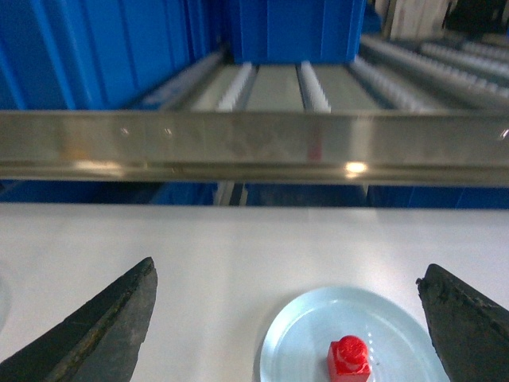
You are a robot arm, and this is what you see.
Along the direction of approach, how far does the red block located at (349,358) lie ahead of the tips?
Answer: About 10.4 cm
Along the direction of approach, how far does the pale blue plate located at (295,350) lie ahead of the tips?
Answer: About 13.6 cm
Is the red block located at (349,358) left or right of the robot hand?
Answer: Right
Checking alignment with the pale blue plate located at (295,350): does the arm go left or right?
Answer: Right
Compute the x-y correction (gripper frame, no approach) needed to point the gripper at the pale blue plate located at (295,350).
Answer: 2.6 cm right, 23.6 cm down
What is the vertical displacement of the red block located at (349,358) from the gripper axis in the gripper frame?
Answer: 20.0 cm down
